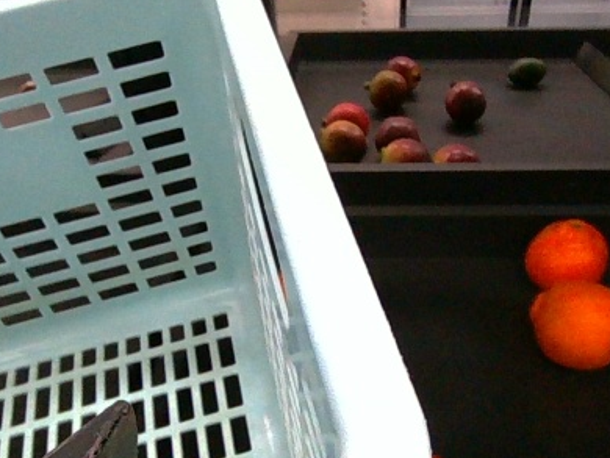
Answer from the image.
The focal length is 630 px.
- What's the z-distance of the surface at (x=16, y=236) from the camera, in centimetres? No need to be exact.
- 33 cm
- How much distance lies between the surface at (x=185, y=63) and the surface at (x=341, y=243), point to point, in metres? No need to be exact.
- 0.17 m
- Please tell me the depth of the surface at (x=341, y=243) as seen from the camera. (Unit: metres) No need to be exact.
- 0.16 m
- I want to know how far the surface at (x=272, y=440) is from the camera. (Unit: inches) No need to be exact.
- 12 in
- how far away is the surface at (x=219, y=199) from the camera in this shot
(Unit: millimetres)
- 347 mm
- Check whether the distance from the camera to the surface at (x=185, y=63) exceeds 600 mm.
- no
